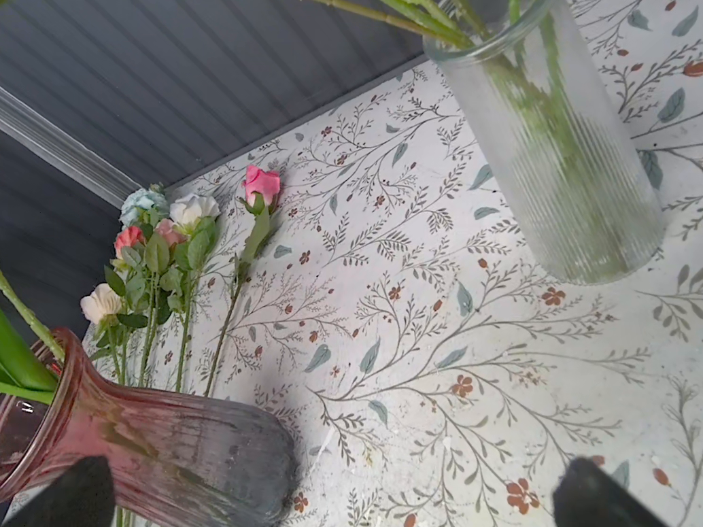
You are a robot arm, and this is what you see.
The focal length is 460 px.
which way from the pink vase located at (198, 455) is the gripper in the image, left or right?
A) left
B) right
B) right
With a forward move of 11 inches, do the fingertips end up short of where they'd be level with the pink vase located at (198, 455)?
A) No
B) Yes
A) No
